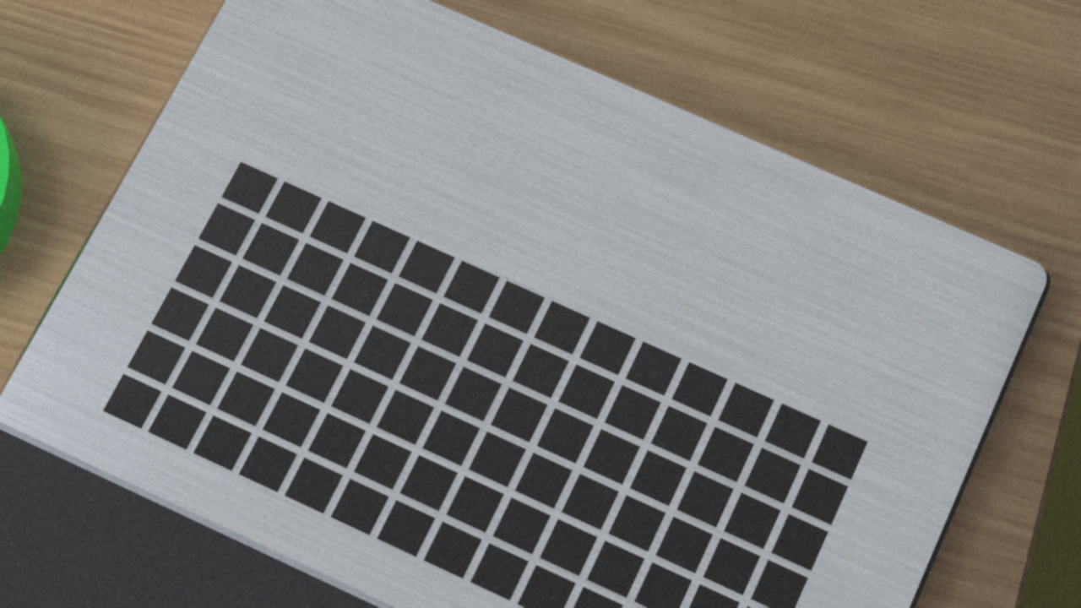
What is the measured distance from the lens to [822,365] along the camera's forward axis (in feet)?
2.878

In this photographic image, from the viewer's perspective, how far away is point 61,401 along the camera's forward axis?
870mm

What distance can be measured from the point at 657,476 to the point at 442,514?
0.081 meters

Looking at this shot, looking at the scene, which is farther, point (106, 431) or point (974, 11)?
point (974, 11)

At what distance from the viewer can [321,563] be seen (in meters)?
0.851

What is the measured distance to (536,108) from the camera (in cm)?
91.0

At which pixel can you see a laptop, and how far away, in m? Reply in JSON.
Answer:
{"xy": [490, 346], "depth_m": 0.877}

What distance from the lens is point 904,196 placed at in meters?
0.913

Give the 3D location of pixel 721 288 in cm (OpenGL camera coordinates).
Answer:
(6.9, 0.6, -88.7)

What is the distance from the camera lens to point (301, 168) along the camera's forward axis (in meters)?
0.901

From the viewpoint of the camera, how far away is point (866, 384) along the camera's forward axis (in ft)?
2.871

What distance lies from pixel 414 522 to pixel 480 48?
0.193 metres

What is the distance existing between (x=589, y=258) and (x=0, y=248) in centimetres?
22.7

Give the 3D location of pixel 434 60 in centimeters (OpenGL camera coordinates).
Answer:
(-4.2, 9.6, -91.7)

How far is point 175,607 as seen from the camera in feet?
2.474

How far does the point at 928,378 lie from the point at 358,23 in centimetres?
26.3

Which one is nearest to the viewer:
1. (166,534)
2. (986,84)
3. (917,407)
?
(166,534)

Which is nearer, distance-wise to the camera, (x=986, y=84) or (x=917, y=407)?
(x=917, y=407)
